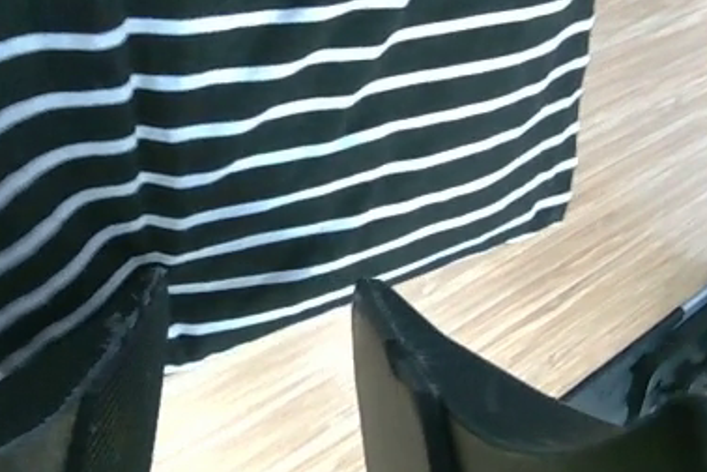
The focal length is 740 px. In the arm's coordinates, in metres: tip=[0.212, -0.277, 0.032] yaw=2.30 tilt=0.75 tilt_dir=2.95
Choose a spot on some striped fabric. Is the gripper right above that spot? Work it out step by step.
Striped fabric: at (234, 17)
Spot straight below the gripper: (246, 276)
Error right in the picture ≈ -0.004 m
Error up in the picture ≈ 0.054 m
Picture right, in the arm's axes = (cos(yaw), sin(yaw)) = (cos(2.30), sin(2.30)) = (-0.666, 0.746)
Picture up, in the arm's axes = (-sin(yaw), cos(yaw)) = (-0.746, -0.666)
Move = error right × picture right + error up × picture up = -0.004 × (-0.666, 0.746) + 0.054 × (-0.746, -0.666) = (-0.038, -0.039) m
Target = tip + move = (0.212, -0.277) + (-0.038, -0.039) = (0.174, -0.316) m
Length of the move = √((-0.038)² + (-0.039)²) = 0.054 m
Lined up (within 0.02 m)? 0.054 ≥ 0.02, so no
